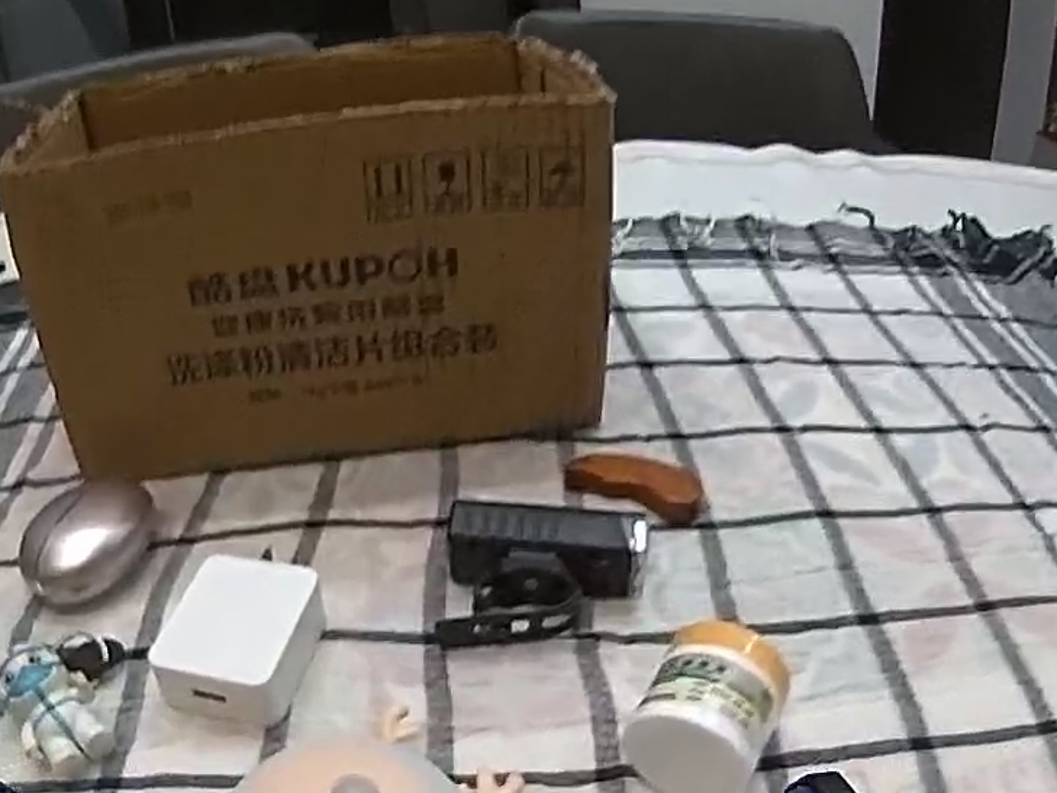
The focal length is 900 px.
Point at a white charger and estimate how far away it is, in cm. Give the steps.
Location: (238, 640)
Edge pixels: (167, 612), (311, 662)
Apparent size = √((311 − 167)² + (662 − 612)²) = 152 px
Real size ≈ 5.1 cm
Depth = focal length × real size / apparent size = 900 × 5.1 / 152 = 30.2 cm
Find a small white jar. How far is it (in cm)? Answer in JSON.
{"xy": [706, 712], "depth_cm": 22.4}
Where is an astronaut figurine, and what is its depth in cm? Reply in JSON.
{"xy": [57, 698], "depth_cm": 27.2}
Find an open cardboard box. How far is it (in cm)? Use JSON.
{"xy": [308, 255], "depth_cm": 31.8}
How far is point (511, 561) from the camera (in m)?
0.301
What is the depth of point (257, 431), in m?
0.369
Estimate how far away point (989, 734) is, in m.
0.246
